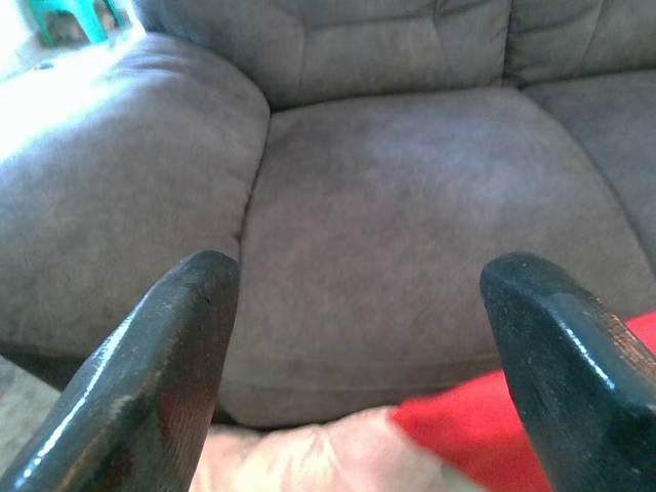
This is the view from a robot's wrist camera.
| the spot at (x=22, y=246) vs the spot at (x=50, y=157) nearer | spot at (x=22, y=246) |
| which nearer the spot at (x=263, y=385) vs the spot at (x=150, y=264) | spot at (x=150, y=264) |
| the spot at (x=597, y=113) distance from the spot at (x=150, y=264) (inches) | 27.0 |
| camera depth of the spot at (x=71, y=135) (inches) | 18.6 |
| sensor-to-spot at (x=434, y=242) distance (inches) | 19.0 |
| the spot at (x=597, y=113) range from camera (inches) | 25.7 |
